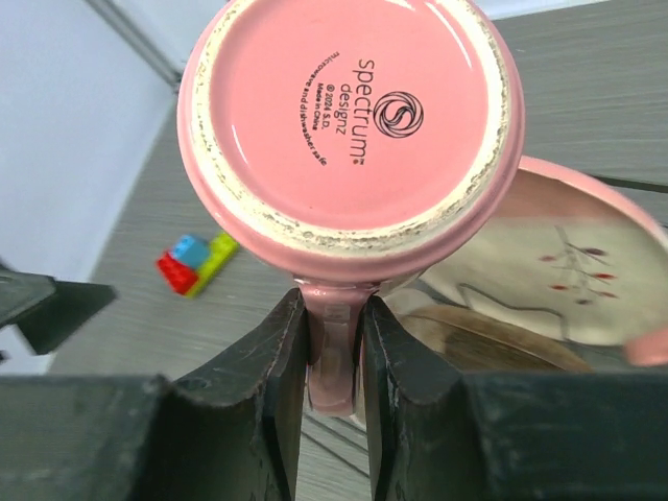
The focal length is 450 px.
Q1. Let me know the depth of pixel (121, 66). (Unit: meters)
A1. 0.817 m

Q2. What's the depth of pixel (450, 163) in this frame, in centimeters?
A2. 10.1 cm

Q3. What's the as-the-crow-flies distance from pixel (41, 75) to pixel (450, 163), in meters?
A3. 0.807 m

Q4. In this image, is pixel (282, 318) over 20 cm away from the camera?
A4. no

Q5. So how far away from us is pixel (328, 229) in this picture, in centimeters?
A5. 9.9 cm

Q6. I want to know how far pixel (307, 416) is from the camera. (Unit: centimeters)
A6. 45.5 cm

